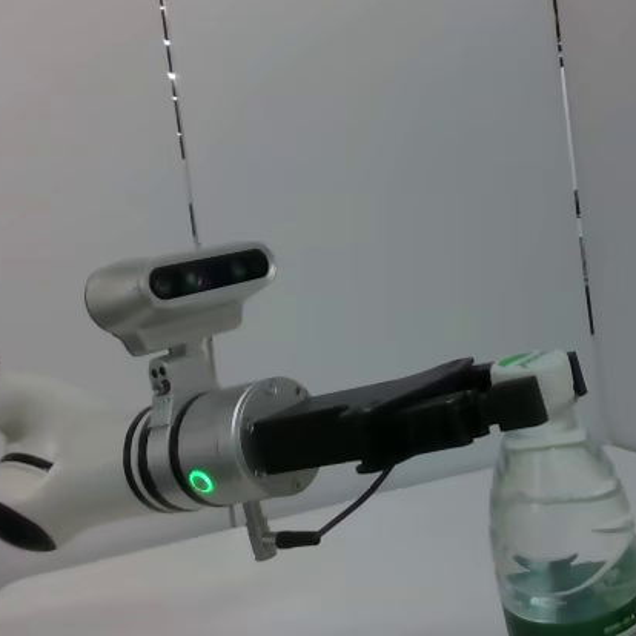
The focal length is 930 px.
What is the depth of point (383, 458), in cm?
41.9
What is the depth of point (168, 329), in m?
0.484
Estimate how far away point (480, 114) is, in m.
0.944
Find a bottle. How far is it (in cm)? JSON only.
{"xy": [564, 543], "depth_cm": 39.8}
